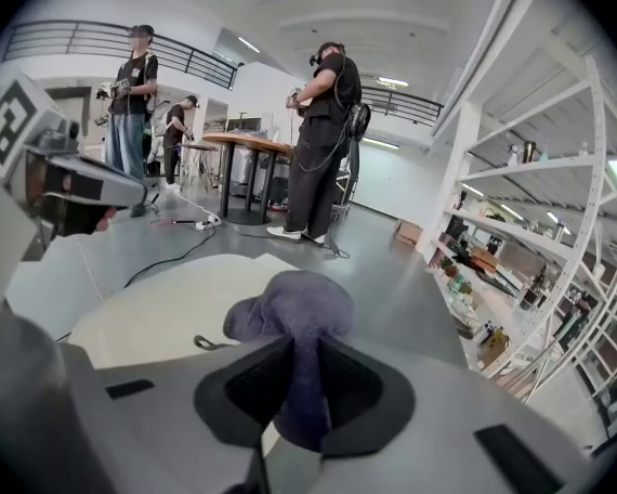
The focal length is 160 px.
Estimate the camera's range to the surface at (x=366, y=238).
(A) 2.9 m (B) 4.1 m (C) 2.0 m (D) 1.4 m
(C) 2.0 m
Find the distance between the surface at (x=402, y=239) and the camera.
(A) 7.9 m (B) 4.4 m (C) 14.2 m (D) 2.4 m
(D) 2.4 m
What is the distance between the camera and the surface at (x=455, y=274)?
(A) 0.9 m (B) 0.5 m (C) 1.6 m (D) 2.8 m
(C) 1.6 m
